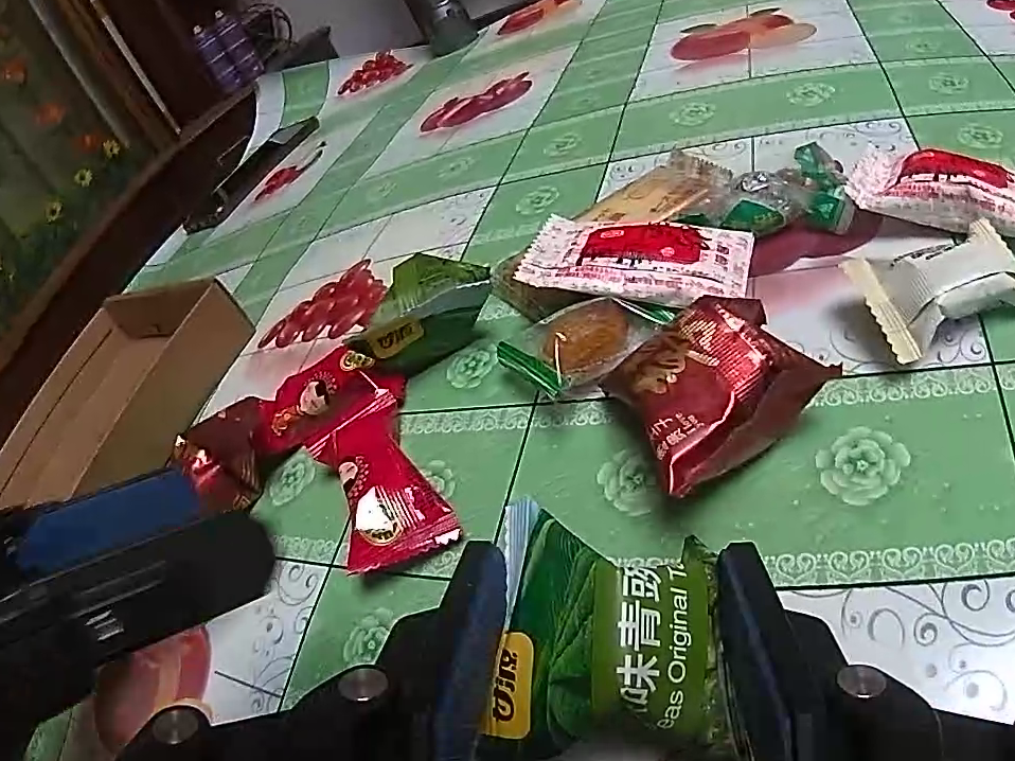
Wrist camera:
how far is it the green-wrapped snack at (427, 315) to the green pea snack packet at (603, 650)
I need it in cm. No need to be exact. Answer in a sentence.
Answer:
The green pea snack packet at (603, 650) lies at a distance from the green-wrapped snack at (427, 315) of about 14 centimetres.
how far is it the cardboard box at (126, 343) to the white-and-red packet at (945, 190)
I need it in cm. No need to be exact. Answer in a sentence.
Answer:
The white-and-red packet at (945, 190) lies at a distance from the cardboard box at (126, 343) of about 52 centimetres.
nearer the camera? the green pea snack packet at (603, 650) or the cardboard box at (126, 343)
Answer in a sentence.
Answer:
Comparing how far the green pea snack packet at (603, 650) and the cardboard box at (126, 343) are from the camera, the nearer is the green pea snack packet.
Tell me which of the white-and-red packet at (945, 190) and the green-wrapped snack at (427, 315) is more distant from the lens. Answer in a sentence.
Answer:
In this photo, of the white-and-red packet at (945, 190) and the green-wrapped snack at (427, 315), the more distant one is the green-wrapped snack.
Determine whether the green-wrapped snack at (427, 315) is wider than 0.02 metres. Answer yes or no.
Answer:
yes
